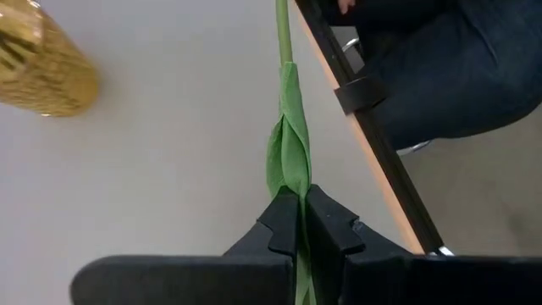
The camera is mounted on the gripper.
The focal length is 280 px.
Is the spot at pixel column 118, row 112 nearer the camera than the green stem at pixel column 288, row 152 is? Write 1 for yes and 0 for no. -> 0
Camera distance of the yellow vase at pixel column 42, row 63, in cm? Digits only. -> 16.8
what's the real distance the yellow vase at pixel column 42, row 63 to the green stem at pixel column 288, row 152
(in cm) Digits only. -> 17.1
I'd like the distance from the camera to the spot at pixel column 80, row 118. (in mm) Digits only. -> 232
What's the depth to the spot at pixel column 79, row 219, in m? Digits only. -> 0.215
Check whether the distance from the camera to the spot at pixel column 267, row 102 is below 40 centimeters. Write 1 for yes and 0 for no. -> 1
